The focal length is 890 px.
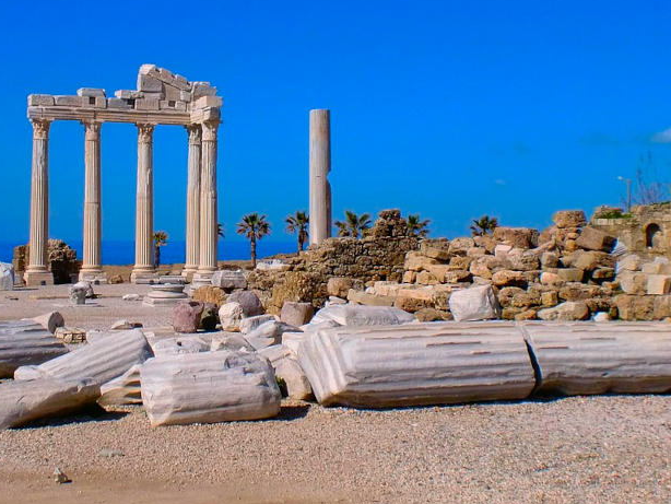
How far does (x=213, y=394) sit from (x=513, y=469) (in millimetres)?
2699

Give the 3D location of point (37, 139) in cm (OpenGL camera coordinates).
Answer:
(-1056, 397, -3075)

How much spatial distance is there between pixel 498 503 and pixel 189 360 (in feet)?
11.2

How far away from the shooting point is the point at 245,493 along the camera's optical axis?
232 inches

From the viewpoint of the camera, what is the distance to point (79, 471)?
6384 mm

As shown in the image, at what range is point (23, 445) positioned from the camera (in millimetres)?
7036

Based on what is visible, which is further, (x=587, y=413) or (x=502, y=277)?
(x=502, y=277)

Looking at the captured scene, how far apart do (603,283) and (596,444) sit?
29.4ft

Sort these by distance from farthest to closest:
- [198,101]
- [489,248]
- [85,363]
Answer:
[198,101], [489,248], [85,363]

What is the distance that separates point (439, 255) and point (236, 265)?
28587 millimetres

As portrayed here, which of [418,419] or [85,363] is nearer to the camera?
[418,419]

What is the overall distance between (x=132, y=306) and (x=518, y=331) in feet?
47.9

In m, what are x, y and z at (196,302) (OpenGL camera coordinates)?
(-2.59, -0.93, -16.45)

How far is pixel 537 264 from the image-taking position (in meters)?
15.5

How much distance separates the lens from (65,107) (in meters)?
30.8

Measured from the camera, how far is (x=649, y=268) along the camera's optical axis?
17.4 metres

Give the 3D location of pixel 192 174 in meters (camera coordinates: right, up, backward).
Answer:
(-5.23, 2.84, -32.20)

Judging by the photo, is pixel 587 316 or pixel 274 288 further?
pixel 274 288

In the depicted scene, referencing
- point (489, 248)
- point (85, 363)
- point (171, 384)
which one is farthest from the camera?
point (489, 248)

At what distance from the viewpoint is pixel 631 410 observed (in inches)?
319

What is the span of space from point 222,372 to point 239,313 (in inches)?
293

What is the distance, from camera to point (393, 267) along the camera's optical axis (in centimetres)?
1836

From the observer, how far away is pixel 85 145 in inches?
1238
